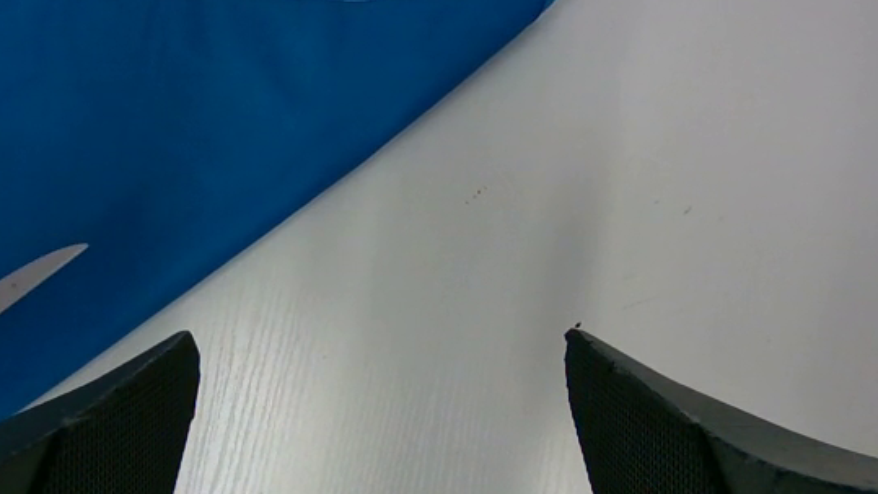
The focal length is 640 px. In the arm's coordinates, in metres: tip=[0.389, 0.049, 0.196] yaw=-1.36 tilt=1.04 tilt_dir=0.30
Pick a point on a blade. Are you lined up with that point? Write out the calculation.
Blade: at (15, 286)
Going straight down, the gripper lands at: (434, 350)
Gap right in the picture ≈ -0.200 m
Gap up in the picture ≈ 0.032 m
Picture right, in the arm's axes = (cos(yaw), sin(yaw)) = (cos(-1.36), sin(-1.36)) = (0.209, -0.978)
Picture up, in the arm's axes = (-sin(yaw), cos(yaw)) = (0.978, 0.209)
Move = gap right × picture right + gap up × picture up = -0.200 × (0.209, -0.978) + 0.032 × (0.978, 0.209) = (-0.011, 0.202) m
New position = tip + move = (0.389, 0.049) + (-0.011, 0.202) = (0.378, 0.251) m
Distance to move = √((-0.011)² + 0.202²) = 0.202 m
Lined up (within 0.02 m)? 0.202 ≥ 0.02, so no
